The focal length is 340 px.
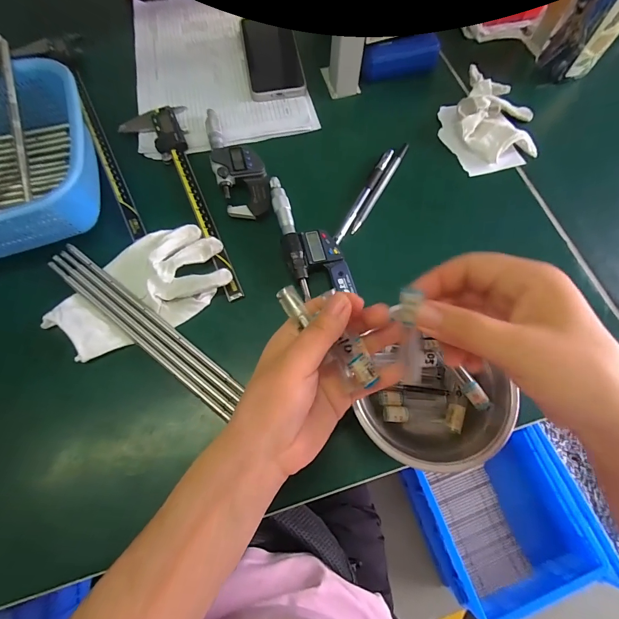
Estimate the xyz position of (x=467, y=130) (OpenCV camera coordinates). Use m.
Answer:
(0.185, -0.210, 0.397)

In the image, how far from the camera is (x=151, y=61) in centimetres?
45.0

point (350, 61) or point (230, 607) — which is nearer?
point (230, 607)

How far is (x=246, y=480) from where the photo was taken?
19.2 cm

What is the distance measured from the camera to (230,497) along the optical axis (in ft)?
0.633

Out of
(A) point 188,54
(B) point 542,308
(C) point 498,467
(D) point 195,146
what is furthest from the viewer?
(C) point 498,467

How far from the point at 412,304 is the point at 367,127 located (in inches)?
13.55

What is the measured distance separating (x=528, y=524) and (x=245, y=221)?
0.956 m

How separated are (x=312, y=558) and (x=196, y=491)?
23.3 cm

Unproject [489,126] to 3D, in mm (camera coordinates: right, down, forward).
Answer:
(214, -218, 402)

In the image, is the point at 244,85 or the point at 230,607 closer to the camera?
the point at 230,607

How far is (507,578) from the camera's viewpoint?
0.726m

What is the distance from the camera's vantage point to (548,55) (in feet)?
1.470

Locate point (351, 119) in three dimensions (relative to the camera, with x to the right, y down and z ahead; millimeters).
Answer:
(54, -247, 440)

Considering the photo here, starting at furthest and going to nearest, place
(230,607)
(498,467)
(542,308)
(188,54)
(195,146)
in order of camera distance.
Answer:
(498,467)
(188,54)
(195,146)
(230,607)
(542,308)

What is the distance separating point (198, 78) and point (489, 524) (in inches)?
40.31

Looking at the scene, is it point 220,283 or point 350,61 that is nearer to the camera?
point 220,283

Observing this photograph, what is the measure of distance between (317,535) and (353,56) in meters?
0.548

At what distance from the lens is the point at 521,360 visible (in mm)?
166

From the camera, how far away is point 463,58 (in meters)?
0.509

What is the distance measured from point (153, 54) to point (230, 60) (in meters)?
0.103

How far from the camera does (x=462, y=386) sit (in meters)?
0.280

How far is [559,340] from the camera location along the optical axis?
158mm
